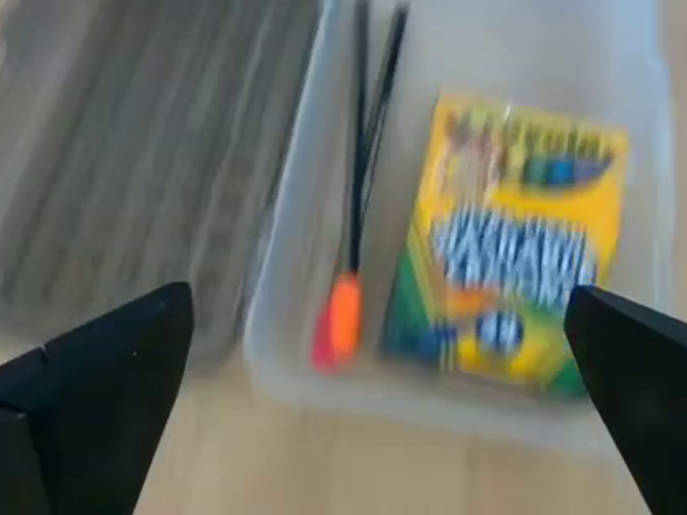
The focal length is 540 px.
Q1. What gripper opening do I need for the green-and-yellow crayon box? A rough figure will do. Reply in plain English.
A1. The green-and-yellow crayon box: about 6 cm.

